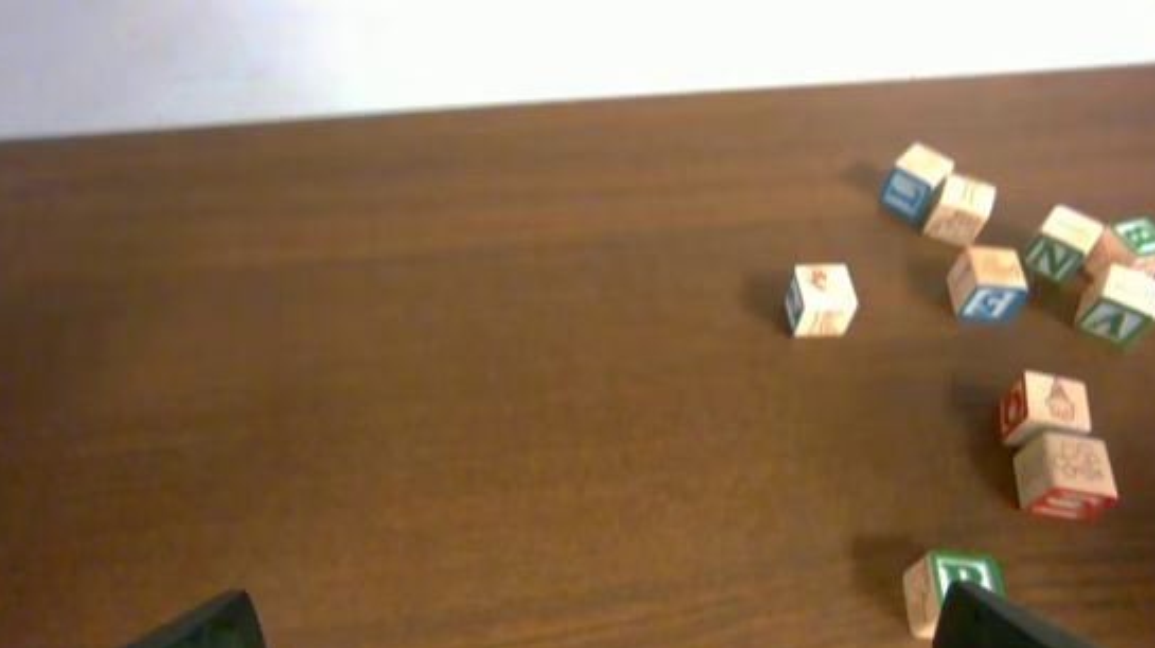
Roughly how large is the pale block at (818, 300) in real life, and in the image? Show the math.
Physical span ≈ 4.0 cm
Opposite edges: (785, 300), (857, 300)
Span in pixels = 857 − 785 = 72 px
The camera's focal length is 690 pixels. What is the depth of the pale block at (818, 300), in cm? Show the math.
Depth = focal length × physical span / span in pixels = 690 × 4.0 / 72 = 38.3 cm
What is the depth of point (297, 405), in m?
0.377
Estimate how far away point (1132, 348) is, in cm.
40.7
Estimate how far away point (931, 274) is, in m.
0.438
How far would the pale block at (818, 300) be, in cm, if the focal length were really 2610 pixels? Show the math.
Depth = focal length × physical span / span in pixels = 2610 × 4.0 / 72 = 145.0 cm
